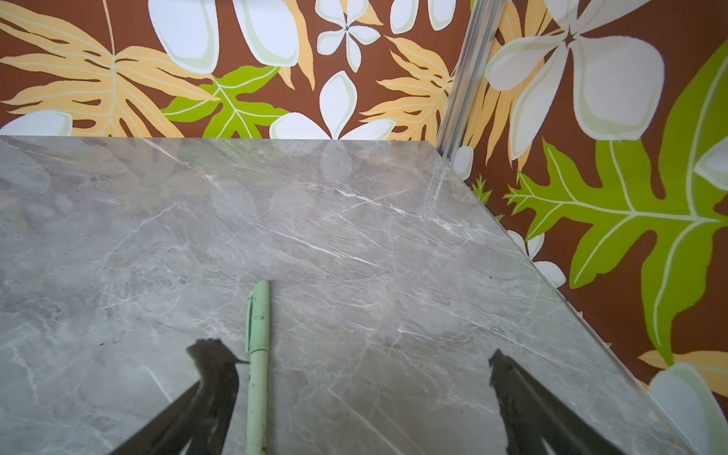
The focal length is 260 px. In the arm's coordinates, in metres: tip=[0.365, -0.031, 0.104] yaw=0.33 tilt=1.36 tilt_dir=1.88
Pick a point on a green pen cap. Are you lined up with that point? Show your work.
Green pen cap: pixel (258, 315)
Spot straight below the gripper: (347, 446)
Gap right in the picture: about -0.072 m
Gap up in the picture: about 0.072 m
Picture right, in the arm's axes = (cos(yaw), sin(yaw)) = (cos(0.33), sin(0.33)) = (0.946, 0.324)
Picture up, in the arm's axes = (-sin(yaw), cos(yaw)) = (-0.324, 0.946)
Move = gap right * picture right + gap up * picture up = -0.072 * (0.946, 0.324) + 0.072 * (-0.324, 0.946) = (-0.091, 0.045) m
Goal = tip + move = (0.365, -0.031) + (-0.091, 0.045) = (0.274, 0.014) m
Distance to move = sqrt((-0.091)^2 + 0.045^2) = 0.102 m
Lined up (within 0.02 m)? 0.102 >= 0.02, so no
